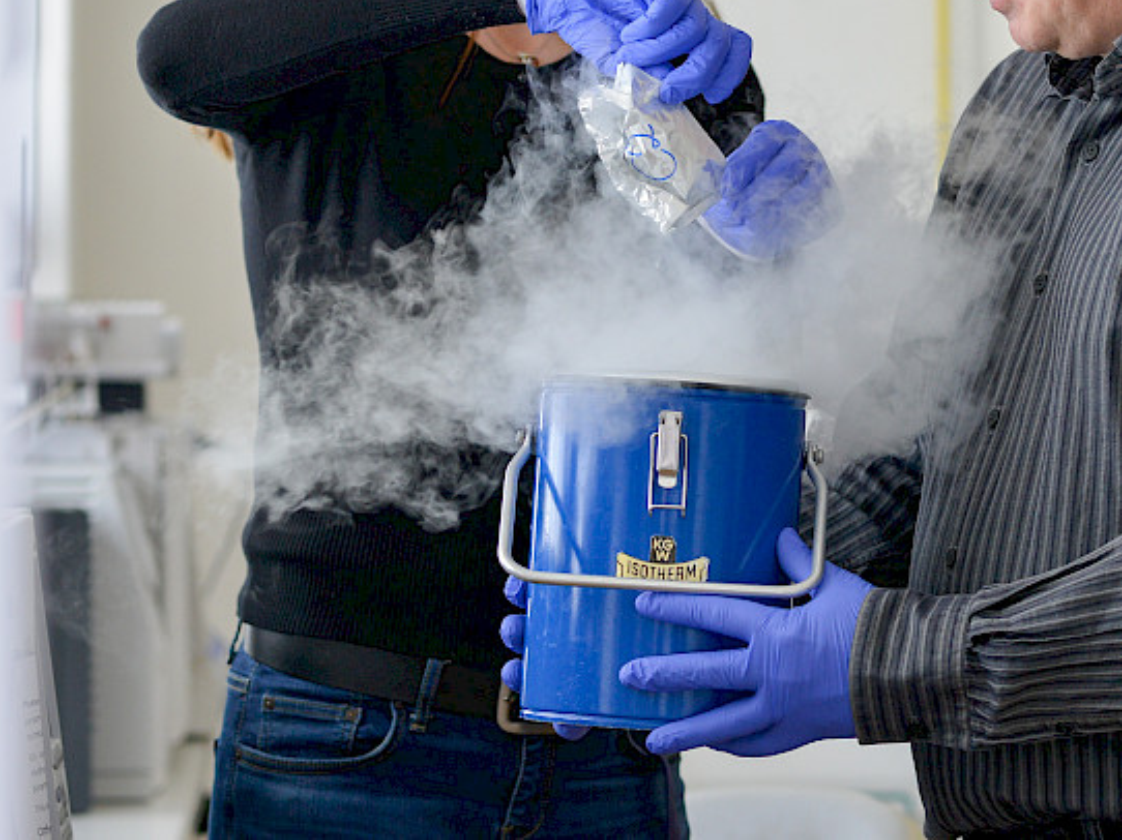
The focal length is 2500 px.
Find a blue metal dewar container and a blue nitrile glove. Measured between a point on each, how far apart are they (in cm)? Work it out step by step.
Blue metal dewar container: at (646, 530), depth ≈ 137.9 cm
Blue nitrile glove: at (762, 667), depth ≈ 138.1 cm
Offset across the image ≈ 10.0 cm
Depth offset = 138.1 − 137.9 = 0.2 cm
Straight-line distance = √(offset across the image² + depth offset²) = √(10.0² + 0.2²) = 10.0 cm
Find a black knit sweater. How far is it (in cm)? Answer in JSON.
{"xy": [344, 197], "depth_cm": 161.1}
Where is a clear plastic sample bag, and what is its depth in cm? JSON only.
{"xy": [651, 145], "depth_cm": 150.6}
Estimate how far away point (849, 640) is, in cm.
138.6
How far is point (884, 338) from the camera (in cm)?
160.6
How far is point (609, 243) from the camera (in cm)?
161.9
